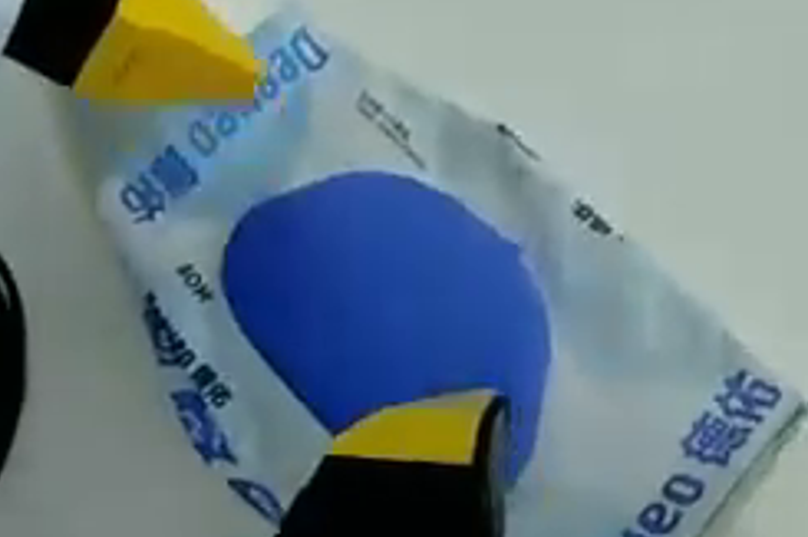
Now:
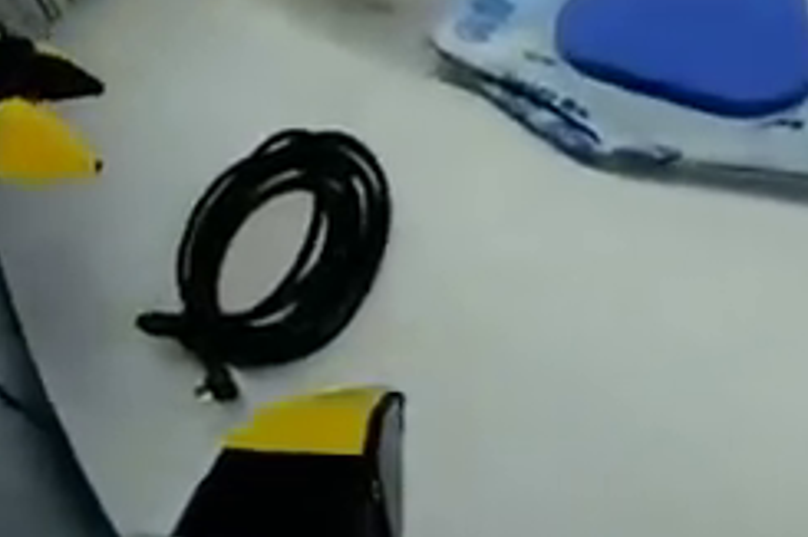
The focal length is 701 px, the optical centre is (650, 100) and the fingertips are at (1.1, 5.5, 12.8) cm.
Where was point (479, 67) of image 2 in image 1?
[130, 262]
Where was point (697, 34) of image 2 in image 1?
[393, 329]
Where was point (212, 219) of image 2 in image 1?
out of view
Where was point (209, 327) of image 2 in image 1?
out of view
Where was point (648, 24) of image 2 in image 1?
[340, 285]
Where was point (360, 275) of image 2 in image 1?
out of view
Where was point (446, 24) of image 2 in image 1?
[117, 177]
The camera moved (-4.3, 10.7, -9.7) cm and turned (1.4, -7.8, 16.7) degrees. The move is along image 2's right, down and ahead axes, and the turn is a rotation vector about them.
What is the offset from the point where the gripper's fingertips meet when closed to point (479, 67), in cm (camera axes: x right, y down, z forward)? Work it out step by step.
Match in image 1: (130, 262)
Lens distortion: too large to triangulate
Depth by eye ≈ 28.0 cm
Right of the camera ≈ -7.0 cm
Down from the camera ≈ -1.3 cm
From the fingertips = (right, down, depth) − fingertips = (-7.0, -1.3, 28.0) − (1.1, 5.5, 12.8) = (-8.1, -6.8, 15.2) cm
Is that point where the fingertips would close? no
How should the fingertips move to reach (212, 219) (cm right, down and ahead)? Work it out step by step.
Match in image 1: out of view, so can't triangulate
Depth by eye ≈ 26.3 cm
Right of the camera ≈ -19.4 cm
Down from the camera ≈ 5.3 cm
From the fingertips = (right, down, depth) − fingertips = (-19.4, 5.3, 26.3) − (1.1, 5.5, 12.8) = (-20.5, -0.2, 13.5) cm
Is that point where the fingertips would close? no
